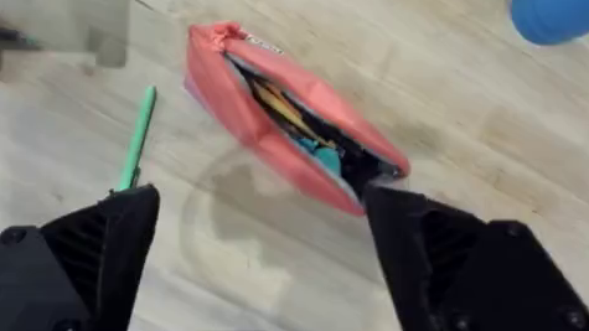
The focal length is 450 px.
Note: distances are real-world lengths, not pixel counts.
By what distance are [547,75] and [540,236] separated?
6.62 inches

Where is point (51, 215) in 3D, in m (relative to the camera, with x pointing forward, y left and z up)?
(0.442, 0.246, -0.050)

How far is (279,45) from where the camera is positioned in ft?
1.490

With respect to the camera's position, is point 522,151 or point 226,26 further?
point 522,151

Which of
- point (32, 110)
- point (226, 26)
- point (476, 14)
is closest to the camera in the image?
point (226, 26)

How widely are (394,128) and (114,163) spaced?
0.939ft

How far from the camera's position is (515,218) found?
49.4cm

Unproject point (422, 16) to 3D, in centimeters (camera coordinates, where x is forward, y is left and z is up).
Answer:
(46.9, -12.8, 15.0)

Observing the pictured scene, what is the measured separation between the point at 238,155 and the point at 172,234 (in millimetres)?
106

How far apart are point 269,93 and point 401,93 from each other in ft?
0.463

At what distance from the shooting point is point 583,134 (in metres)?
0.496

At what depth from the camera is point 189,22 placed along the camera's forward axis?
44.3 cm

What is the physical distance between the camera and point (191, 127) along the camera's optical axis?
0.450 meters

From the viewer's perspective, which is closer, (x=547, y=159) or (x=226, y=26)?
(x=226, y=26)

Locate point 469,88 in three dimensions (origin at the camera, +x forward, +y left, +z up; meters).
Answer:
(0.479, -0.178, 0.079)

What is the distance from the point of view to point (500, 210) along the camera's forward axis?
0.491m

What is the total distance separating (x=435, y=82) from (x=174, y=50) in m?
0.266

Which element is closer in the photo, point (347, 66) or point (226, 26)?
point (226, 26)

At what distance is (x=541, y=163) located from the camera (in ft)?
1.617

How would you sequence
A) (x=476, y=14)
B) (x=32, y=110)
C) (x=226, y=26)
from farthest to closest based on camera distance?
(x=476, y=14), (x=32, y=110), (x=226, y=26)

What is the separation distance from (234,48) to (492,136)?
0.288 m

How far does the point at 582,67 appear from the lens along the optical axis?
491mm

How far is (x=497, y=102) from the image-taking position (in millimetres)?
484
